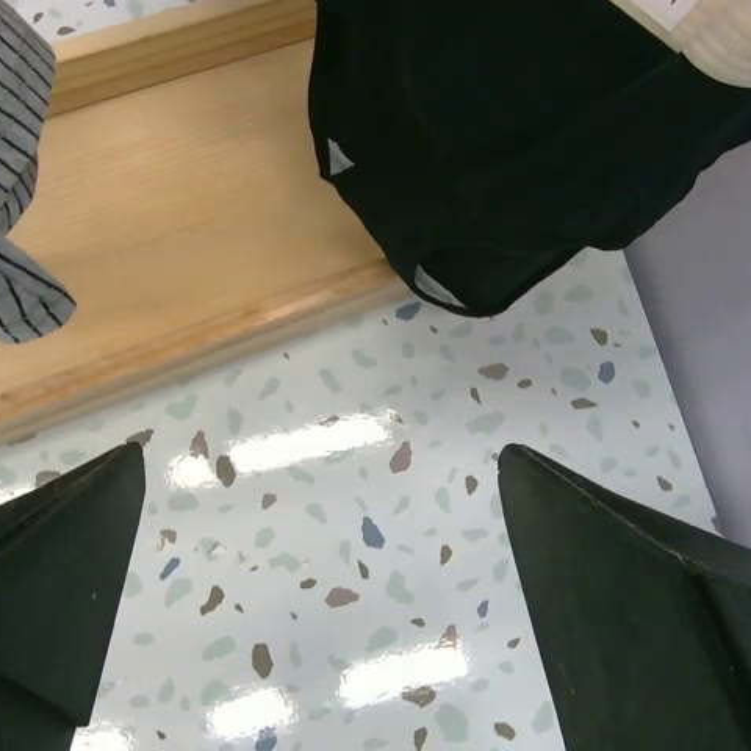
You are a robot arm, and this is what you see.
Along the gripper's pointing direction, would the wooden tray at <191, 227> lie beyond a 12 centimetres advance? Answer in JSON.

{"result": true}

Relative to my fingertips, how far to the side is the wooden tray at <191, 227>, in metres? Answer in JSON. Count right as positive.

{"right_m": -0.095}

